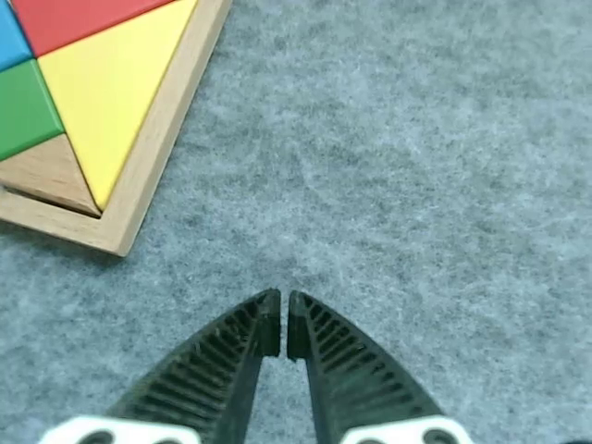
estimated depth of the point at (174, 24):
6.4 inches
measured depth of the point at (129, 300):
5.7 inches
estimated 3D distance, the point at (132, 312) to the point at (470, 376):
4.5 inches
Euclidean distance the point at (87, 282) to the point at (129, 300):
0.7 inches
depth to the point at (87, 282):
5.7 inches
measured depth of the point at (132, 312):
5.6 inches
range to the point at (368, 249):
5.9 inches
